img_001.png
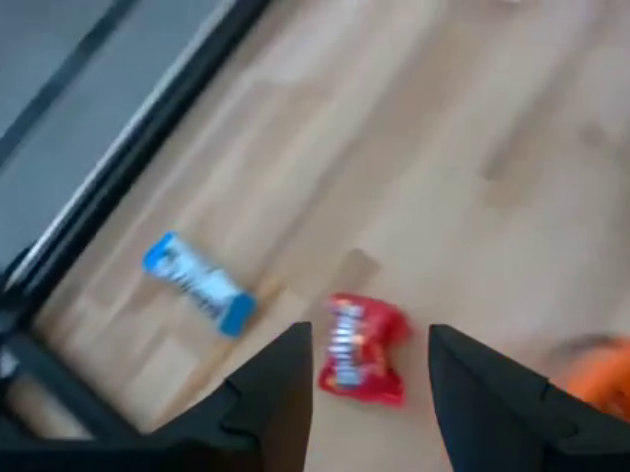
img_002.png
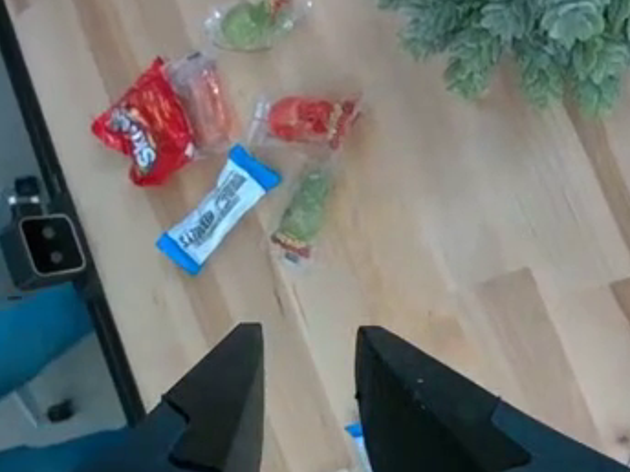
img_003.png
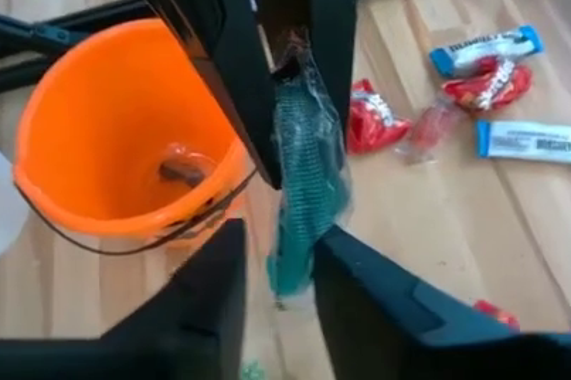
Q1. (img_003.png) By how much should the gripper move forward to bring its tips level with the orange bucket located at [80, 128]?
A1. 26.1 cm

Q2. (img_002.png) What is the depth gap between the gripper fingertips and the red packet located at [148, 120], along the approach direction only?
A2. 29.5 cm

